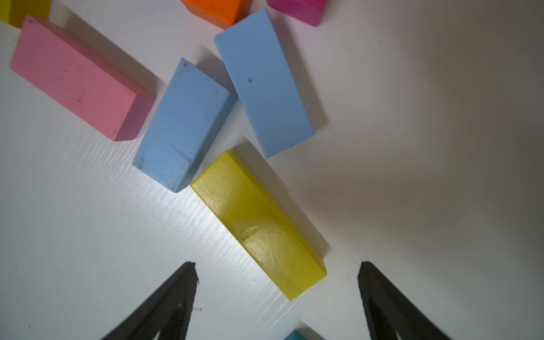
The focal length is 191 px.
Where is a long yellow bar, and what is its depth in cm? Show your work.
Location: (258, 226)
Opposite edges: (210, 165), (311, 286)
Size in the image = √((311 - 210)² + (286 - 165)²) = 158 px
Real size ≈ 9.0 cm
Distance = focal length × real size / size in the image = 191 × 9.0 / 158 = 10.9 cm
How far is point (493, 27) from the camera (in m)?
0.102
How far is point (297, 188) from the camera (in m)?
0.120
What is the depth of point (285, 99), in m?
0.098
